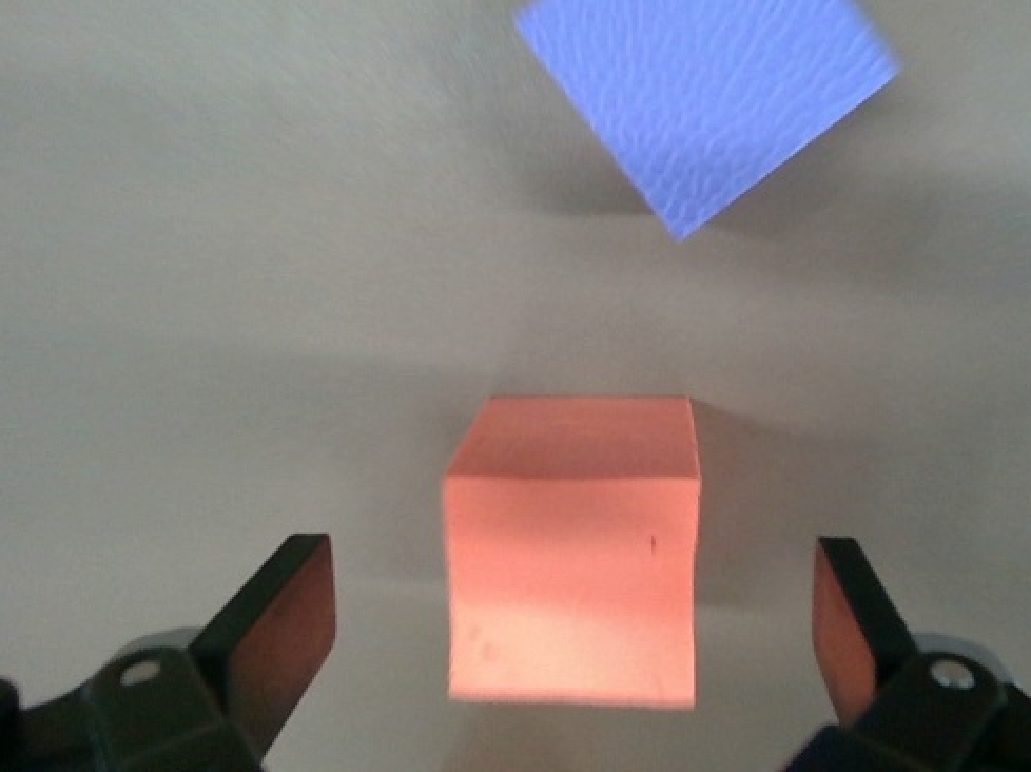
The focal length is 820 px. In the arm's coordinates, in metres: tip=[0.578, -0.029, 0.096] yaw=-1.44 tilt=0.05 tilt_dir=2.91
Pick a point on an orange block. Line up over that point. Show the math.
Orange block: at (574, 551)
Spot straight below the gripper: (585, 506)
Offset right in the picture ≈ -0.003 m
Offset up in the picture ≈ -0.012 m
Picture right, in the arm's axes = (cos(yaw), sin(yaw)) = (cos(-1.44), sin(-1.44)) = (0.130, -0.991)
Picture up, in the arm's axes = (-sin(yaw), cos(yaw)) = (0.991, 0.130)
Move = offset right × picture right + offset up × picture up = -0.003 × (0.130, -0.991) + (-0.012) × (0.991, 0.130) = (-0.012, 0.001) m
New position = tip + move = (0.578, -0.029) + (-0.012, 0.001) = (0.566, -0.028) m
Distance to move = √((-0.012)² + 0.001²) = 0.012 m
Lined up before the move (within 0.02 m)? 0.012 < 0.02, so yes
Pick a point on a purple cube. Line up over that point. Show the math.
Purple cube: at (705, 36)
Spot straight below the gripper: (585, 506)
Offset right in the picture ≈ 0.030 m
Offset up in the picture ≈ 0.110 m
Picture right, in the arm's axes = (cos(yaw), sin(yaw)) = (cos(-1.44), sin(-1.44)) = (0.130, -0.991)
Picture up, in the arm's axes = (-sin(yaw), cos(yaw)) = (0.991, 0.130)
Move = offset right × picture right + offset up × picture up = 0.030 × (0.130, -0.991) + 0.110 × (0.991, 0.130) = (0.113, -0.015) m
New position = tip + move = (0.578, -0.029) + (0.113, -0.015) = (0.691, -0.044) m
Distance to move = √(0.113² + (-0.015)²) = 0.114 m
Lined up before the move (within 0.02 m)? 0.114 ≥ 0.02, so no
